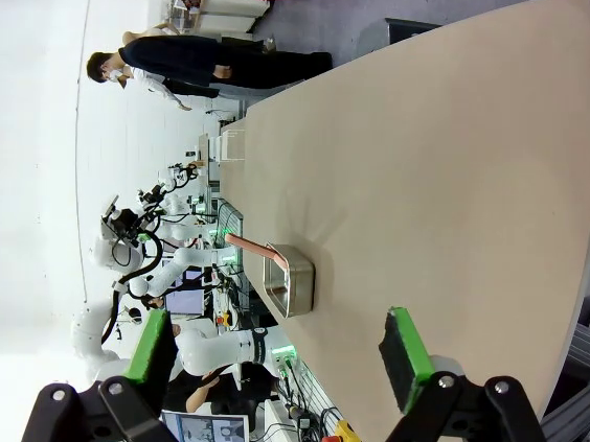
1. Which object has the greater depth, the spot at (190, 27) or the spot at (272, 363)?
The spot at (190, 27), I'd say.
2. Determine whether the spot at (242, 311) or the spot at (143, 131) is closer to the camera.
The spot at (242, 311) sits closer.
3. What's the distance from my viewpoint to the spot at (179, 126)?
Estimated at 4.76 meters.
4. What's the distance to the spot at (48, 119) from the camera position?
Roughly 4.05 meters.
